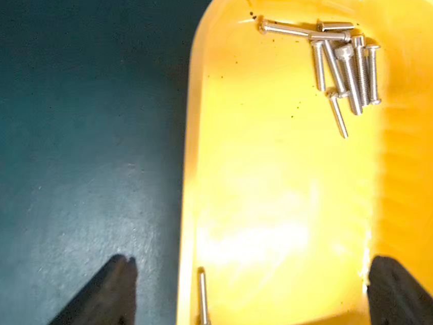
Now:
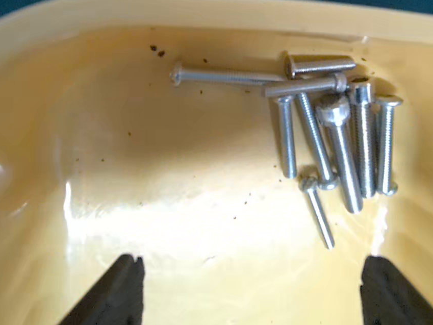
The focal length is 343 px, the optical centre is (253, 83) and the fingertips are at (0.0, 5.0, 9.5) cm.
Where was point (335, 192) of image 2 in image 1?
[347, 101]
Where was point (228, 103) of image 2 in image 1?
[287, 48]
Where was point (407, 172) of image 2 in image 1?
[385, 91]
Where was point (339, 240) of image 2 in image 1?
[350, 132]
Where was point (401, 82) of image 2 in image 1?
[379, 37]
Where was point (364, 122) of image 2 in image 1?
[360, 58]
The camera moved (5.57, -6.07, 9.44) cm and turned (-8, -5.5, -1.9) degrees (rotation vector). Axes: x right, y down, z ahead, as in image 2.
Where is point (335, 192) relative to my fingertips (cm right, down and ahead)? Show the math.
Match in image 1: (347, 101)
Lens distortion: small
Corrected for the turn = (347, 101) rotated by (8, 5.5, 1.9) degrees = (384, 57)
Shift in y = 57 - 192 = -135 px
Pixels from centre = 57 - 83 = -26 px
Depth = (focal length * move down - pixels from centre * move ahead) / shift = (343 * (-6.07) - (-26) * 9.44) / (-135) = (-2082.01 - (-245.44)) / (-135) = -1836.57 / (-135) = 13.6 cm
Right of the camera ≈ 3.2 cm
Down from the camera ≈ 4.0 cm
Offset = (right, down, depth) - fingertips = (3.2, 4.0, 13.6) - (0.0, 5.0, 9.5) = (3.2, -1.0, 4.1) cm
Between the fingers? no
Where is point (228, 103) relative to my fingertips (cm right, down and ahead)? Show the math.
Match in image 1: (287, 48)
Lens distortion: small
Corrected for the turn = (287, 48) rotated by (8, 5.5, 1.9) degrees = (324, -1)
Shift in y = -1 - 103 = -104 px
Pixels from centre = -1 - 83 = -84 px
Depth = (focal length * move down - pixels from centre * move ahead) / shift = (343 * (-6.07) - (-84) * 9.44) / (-104) = (-2082.01 - (-792.96)) / (-104) = -1289.05 / (-104) = 12.4 cm
Right of the camera = (x - centre x) * depth / focal length = (228 - 253) * 12.4 / 343 = -0.9 cm
Down from the camera = (y - centre y) * depth / focal length = (103 - 83) * 12.4 / 343 = 0.7 cm
Offset = (right, down, depth) - fingertips = (-0.9, 0.7, 12.4) - (0.0, 5.0, 9.5) = (-0.9, -4.3, 2.9) cm
Between the fingers? no
